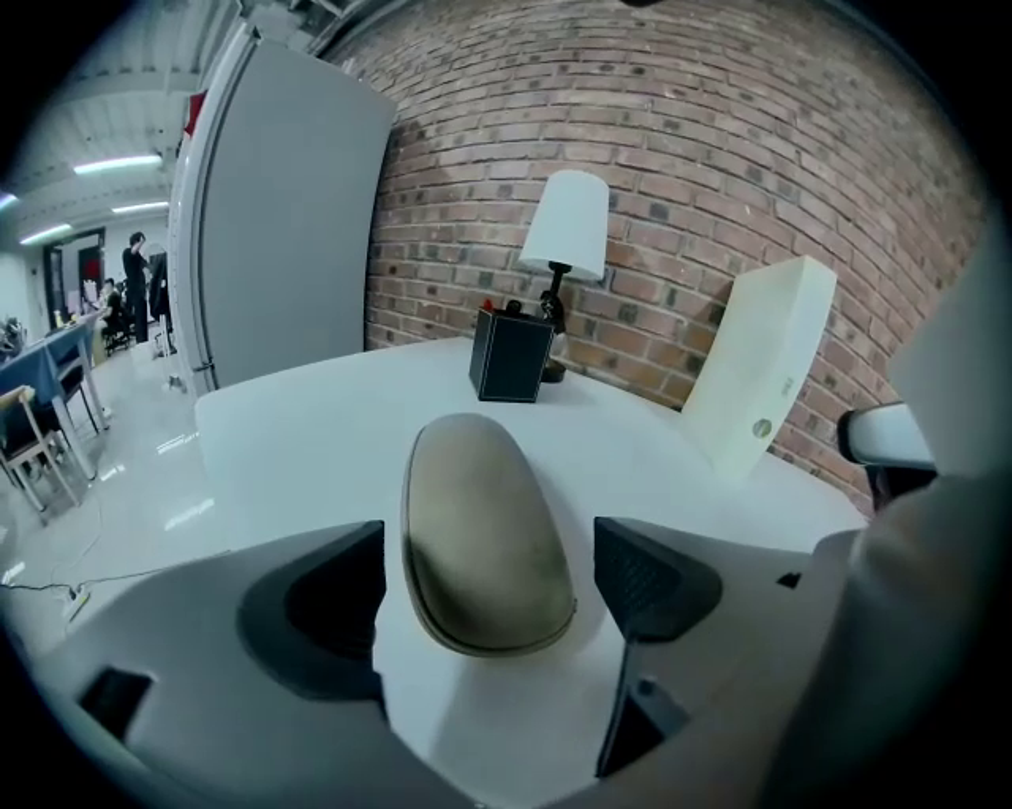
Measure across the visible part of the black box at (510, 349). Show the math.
True size: about 11.5 cm
Edge pixels: (503, 400), (516, 316)
Apparent size = sqrt((516 - 503)^2 + (400 - 316)^2) = 85 px
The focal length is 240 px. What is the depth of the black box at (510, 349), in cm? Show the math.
Depth = focal length * true size / apparent size = 240 * 11.5 / 85 = 32.5 cm
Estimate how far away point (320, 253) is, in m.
0.51
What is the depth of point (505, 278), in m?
0.57
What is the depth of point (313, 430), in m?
0.20
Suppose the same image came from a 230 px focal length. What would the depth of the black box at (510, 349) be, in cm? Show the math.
Depth = focal length * true size / apparent size = 230 * 11.5 / 85 = 31.1 cm
